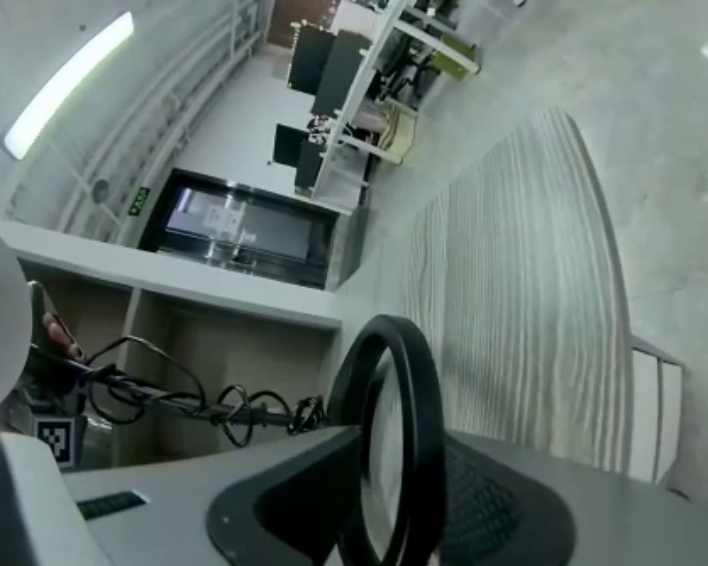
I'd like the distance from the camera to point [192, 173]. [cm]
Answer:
301.8
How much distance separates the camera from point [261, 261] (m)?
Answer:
3.176
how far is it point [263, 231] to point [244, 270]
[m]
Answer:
0.552
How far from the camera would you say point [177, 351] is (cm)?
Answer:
39.6
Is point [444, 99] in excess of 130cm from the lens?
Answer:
yes
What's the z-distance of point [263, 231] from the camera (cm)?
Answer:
326.6
